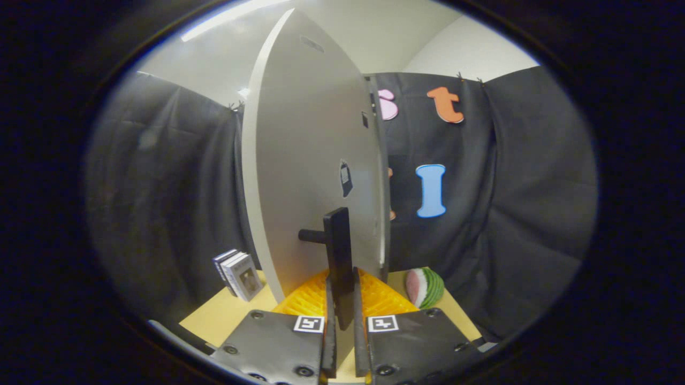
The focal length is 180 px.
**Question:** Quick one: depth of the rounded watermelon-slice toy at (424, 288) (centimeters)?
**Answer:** 61.3

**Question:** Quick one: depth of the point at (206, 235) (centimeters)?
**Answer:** 75.3

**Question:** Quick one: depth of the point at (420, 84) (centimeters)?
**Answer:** 76.8

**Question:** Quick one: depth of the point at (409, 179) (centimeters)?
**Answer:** 89.4

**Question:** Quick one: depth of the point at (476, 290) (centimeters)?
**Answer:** 82.4

